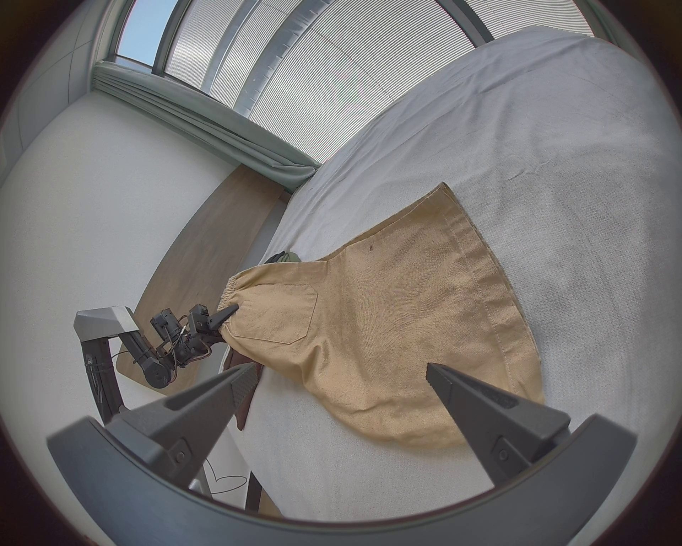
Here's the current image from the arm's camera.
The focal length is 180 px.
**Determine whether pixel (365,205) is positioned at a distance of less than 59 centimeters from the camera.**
yep

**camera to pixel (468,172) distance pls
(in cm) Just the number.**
19.6

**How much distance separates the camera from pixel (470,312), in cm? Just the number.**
13.8

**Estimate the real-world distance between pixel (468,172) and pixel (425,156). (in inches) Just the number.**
4.9

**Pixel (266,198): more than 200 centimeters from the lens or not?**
nope

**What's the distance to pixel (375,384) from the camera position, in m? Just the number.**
0.174

